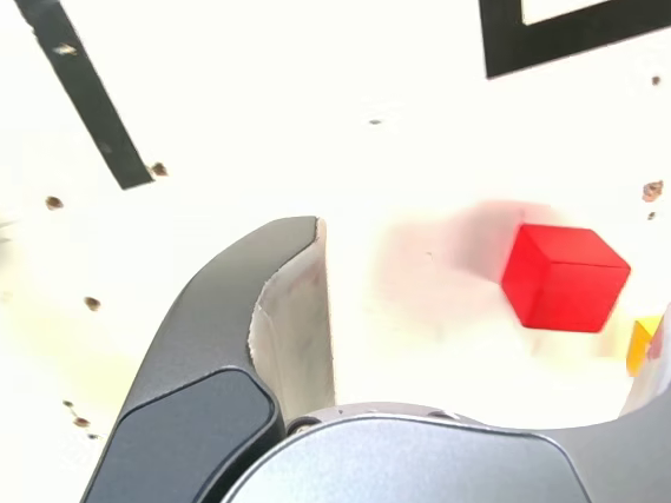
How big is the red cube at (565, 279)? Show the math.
True size ≈ 5.3 cm
Opposite edges: (561, 330), (570, 228)
Size in the image = √((570 − 561)² + (330 − 228)²) = 102 px
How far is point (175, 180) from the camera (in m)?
0.239
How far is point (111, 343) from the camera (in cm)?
30.0
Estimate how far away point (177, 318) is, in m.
0.084
